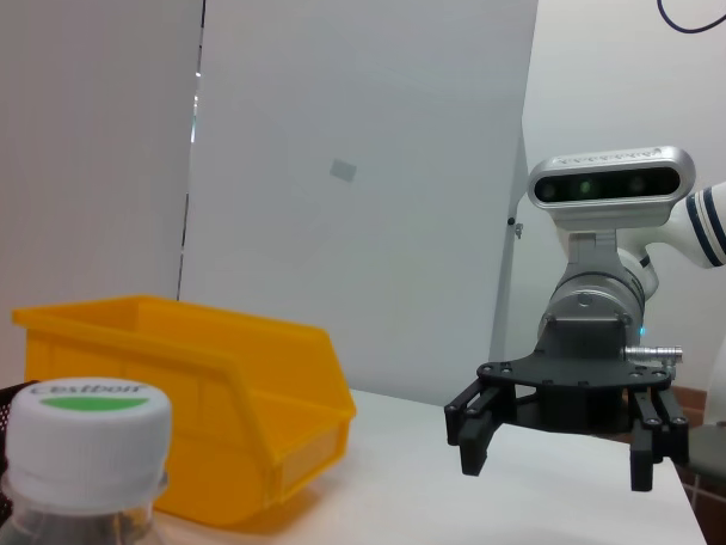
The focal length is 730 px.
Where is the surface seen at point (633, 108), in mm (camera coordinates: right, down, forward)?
(813, -495, 2213)

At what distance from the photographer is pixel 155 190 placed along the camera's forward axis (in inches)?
33.08

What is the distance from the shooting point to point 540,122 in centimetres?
228.1

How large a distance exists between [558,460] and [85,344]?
451 mm

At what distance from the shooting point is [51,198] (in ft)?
2.23

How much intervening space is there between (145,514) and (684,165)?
393 mm

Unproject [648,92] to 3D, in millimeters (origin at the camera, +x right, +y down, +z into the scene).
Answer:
(854, -538, 2199)

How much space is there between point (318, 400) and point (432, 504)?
11.9 cm

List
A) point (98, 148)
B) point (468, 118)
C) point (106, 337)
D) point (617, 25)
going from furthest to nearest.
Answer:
point (617, 25) → point (468, 118) → point (98, 148) → point (106, 337)

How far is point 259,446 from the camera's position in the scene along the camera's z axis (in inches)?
17.82

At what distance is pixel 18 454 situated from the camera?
0.474ft

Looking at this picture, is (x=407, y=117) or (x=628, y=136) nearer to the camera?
(x=407, y=117)

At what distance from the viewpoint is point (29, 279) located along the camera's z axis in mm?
666

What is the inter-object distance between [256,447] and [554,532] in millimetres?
242

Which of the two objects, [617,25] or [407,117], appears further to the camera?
[617,25]

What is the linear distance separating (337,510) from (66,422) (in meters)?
0.42

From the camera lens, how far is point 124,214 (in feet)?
2.59

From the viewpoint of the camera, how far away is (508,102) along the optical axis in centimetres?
83.5

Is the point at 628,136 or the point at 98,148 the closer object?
the point at 98,148

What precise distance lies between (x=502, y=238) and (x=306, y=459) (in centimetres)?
43.6

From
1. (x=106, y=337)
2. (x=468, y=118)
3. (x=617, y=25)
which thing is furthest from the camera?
(x=617, y=25)

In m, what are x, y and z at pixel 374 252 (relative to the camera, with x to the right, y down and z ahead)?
(0.014, -0.024, 0.874)

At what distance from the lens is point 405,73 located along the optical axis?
850 mm
